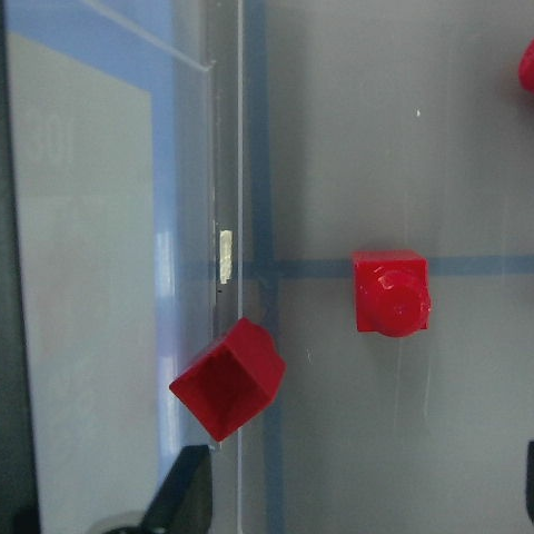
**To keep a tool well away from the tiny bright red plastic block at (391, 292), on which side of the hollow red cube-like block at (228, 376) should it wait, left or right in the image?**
Left.

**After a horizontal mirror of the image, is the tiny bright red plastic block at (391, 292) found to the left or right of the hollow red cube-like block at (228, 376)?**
Left.

